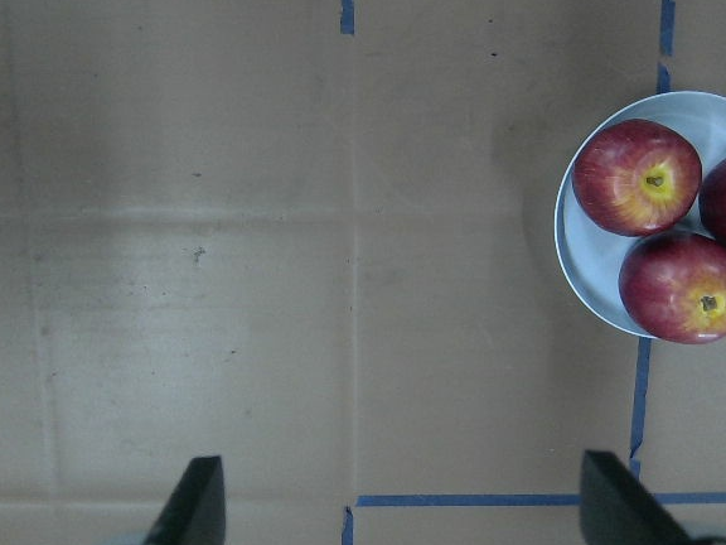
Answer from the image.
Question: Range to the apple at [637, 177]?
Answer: Somewhere near 376 millimetres.

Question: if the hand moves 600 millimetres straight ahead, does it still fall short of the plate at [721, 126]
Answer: No.

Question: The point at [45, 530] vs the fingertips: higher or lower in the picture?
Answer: The point at [45, 530] is lower in the picture.

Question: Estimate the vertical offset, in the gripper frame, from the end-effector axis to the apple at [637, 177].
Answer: Target offset 89 millimetres up.

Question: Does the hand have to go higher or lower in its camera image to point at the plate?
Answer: Go up to aim at the plate.

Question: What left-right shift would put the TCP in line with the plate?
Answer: 260 millimetres right to line up with the plate.

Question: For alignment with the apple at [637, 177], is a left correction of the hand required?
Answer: No.

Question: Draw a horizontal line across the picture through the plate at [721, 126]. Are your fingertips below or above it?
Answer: The fingertips appear below the plate at [721, 126] in the picture.

